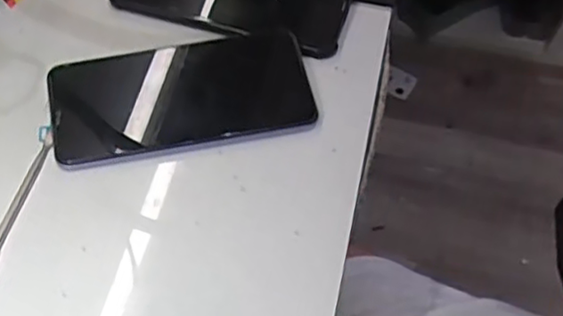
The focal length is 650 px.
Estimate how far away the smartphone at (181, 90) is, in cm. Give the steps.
Edges: (49, 120), (308, 77)
Real size across the line of sight ~ 16.7 cm
Size in pixels = sqrt((308 - 49)**2 + (120 - 77)**2) = 263 px
Distance from the camera = focal length * real size / size in pixels = 650 * 16.7 / 263 = 41.3 cm
